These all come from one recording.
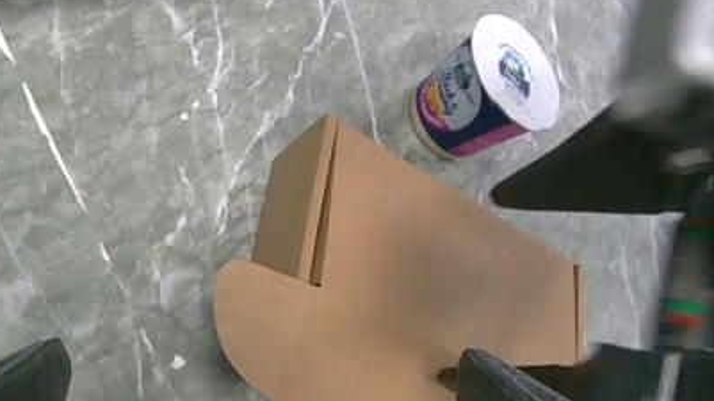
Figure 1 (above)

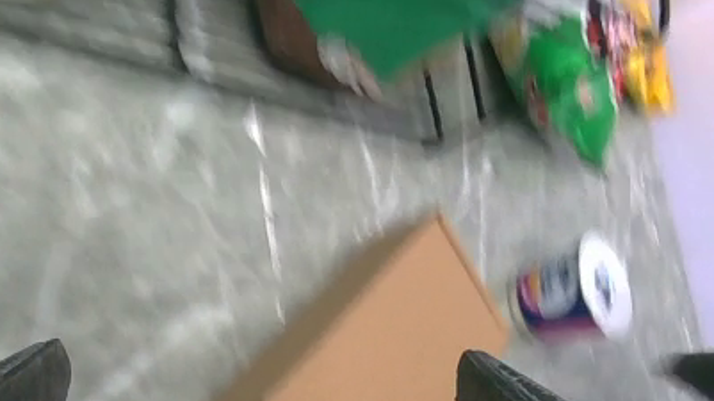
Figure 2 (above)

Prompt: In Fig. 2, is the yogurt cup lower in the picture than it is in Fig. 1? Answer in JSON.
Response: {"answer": "yes"}

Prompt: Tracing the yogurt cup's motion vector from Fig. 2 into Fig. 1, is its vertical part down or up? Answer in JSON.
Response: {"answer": "up"}

